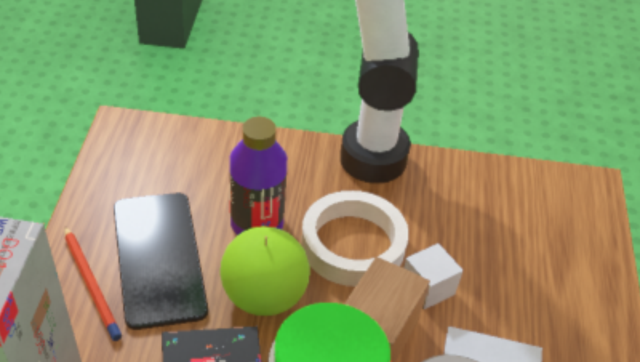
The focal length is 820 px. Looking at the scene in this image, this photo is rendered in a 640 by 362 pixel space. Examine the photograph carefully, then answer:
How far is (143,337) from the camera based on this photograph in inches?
28.01

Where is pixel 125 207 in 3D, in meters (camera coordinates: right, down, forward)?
(-0.193, 0.026, 0.806)

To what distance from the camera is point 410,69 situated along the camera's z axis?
2.525ft

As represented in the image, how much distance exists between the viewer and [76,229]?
31.17 inches

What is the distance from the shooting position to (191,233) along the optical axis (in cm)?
78.9

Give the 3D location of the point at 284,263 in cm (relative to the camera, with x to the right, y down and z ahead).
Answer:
(-3.1, 7.0, 69.5)

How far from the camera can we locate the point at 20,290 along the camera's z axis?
0.52 m

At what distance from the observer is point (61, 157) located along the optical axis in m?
1.93

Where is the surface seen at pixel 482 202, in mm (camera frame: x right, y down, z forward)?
(165, 23, 858)

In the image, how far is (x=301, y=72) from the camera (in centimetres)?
220.9

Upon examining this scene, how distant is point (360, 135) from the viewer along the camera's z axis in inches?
33.36

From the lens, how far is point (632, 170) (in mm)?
2033
